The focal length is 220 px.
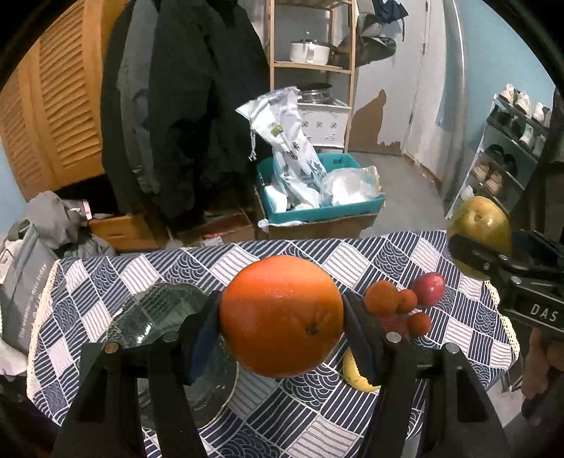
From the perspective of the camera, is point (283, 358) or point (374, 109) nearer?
point (283, 358)

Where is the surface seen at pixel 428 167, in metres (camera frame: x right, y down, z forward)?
(1.252, -0.594, 1.448)

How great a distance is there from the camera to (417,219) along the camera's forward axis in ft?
3.540

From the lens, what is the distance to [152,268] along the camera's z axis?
0.370 m

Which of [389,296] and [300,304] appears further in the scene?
[389,296]

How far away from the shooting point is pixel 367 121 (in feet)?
4.717

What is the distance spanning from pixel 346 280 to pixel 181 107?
20.16 inches

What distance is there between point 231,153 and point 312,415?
0.615 m

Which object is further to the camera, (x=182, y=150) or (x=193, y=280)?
(x=182, y=150)

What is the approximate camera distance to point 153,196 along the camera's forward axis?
560 millimetres

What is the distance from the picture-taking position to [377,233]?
99.9 centimetres

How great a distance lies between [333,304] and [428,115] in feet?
6.366

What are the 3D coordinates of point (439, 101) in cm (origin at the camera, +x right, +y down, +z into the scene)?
(124.2, -105.9, 108.4)

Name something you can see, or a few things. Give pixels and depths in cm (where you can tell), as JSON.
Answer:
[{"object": "red apple", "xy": [428, 289], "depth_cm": 31.9}, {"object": "shoe rack", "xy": [511, 148]}, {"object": "blue-and-white patterned cloth", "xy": [282, 247], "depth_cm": 41.0}, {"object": "wooden shelf", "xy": [312, 67], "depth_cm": 55.7}, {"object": "glass plate", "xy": [159, 317]}]

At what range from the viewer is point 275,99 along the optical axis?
48.1 centimetres

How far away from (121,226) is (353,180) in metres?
0.875

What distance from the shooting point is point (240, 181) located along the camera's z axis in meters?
0.637

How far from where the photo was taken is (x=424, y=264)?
0.407 meters
